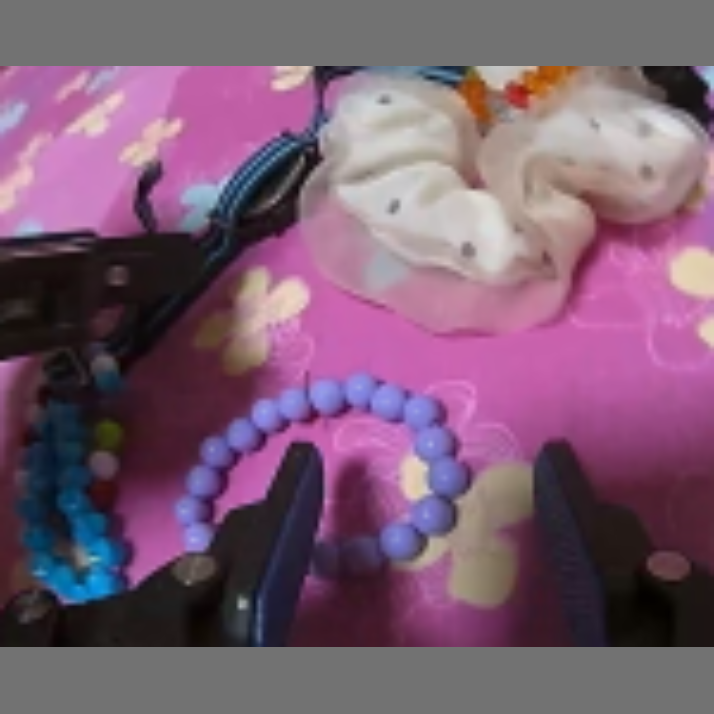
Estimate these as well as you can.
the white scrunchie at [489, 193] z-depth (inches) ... 5.9
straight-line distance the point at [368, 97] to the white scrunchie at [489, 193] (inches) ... 2.2
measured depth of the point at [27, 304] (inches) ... 3.8
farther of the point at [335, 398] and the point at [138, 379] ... point at [138, 379]
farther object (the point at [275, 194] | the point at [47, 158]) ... point at [47, 158]
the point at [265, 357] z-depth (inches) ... 6.8
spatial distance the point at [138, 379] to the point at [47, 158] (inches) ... 9.6
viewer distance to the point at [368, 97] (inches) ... 6.8
